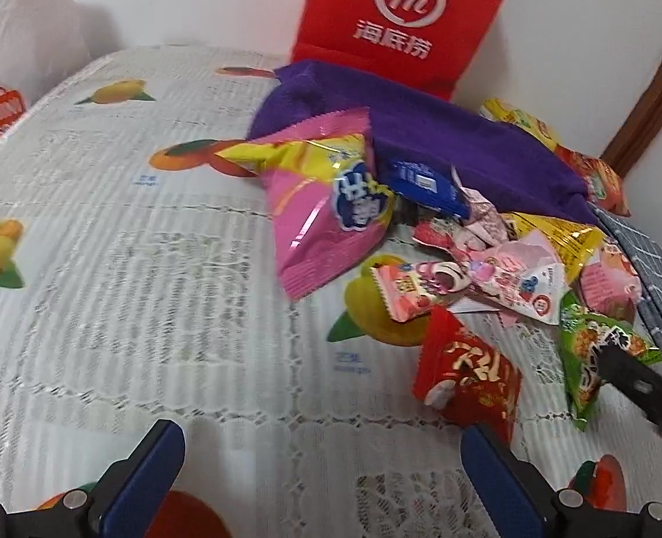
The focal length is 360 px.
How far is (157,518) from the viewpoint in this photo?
8.8cm

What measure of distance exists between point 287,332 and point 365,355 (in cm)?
3.7

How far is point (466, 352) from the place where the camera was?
0.473 ft

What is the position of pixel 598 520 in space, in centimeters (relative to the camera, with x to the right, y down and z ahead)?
(6.0, 5.1, 4.5)

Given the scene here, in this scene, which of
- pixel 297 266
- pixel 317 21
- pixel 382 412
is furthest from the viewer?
pixel 317 21

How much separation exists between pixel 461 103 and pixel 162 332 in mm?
619

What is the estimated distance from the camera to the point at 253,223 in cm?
20.1

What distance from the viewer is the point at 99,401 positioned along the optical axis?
110 millimetres

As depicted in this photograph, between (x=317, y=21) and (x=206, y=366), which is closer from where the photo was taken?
(x=206, y=366)

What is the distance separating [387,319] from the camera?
0.586 feet

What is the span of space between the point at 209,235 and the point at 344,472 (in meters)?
0.137

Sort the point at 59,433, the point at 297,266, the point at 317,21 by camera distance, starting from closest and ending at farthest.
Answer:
the point at 59,433, the point at 297,266, the point at 317,21

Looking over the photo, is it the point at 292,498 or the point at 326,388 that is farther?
the point at 326,388

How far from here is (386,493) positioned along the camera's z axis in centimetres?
11.7

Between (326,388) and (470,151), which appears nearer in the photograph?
(326,388)

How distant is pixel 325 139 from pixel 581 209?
0.320m

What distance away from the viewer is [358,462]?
124mm

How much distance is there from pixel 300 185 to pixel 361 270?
0.197 ft

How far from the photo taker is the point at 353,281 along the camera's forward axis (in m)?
0.192

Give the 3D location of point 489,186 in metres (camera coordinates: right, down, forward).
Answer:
(0.126, -0.070, 0.262)

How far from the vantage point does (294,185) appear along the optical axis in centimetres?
17.5

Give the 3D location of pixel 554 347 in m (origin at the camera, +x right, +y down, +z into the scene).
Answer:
(0.153, 0.048, 0.204)

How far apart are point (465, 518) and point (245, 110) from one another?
34.8 centimetres
